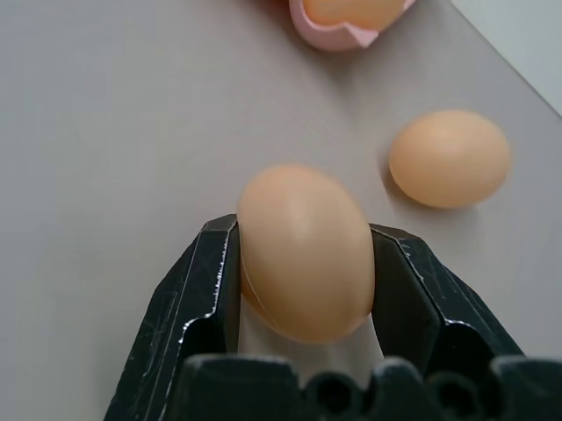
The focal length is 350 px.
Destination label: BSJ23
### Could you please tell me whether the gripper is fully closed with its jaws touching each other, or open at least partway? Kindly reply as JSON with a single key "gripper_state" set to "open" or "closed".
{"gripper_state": "open"}

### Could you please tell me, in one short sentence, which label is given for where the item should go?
The destination label is BSJ23.

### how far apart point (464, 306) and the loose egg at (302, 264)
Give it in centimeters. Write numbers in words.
Three centimetres.

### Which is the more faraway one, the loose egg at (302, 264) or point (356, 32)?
Point (356, 32).

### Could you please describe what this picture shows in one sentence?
A black gripper has an egg between its jaws above a pale grey surface, with another egg to the right and a pink holder containing an egg-like object at the top edge.

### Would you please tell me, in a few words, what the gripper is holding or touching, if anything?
A light brown egg

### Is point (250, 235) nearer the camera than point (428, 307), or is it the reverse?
Point (428, 307).

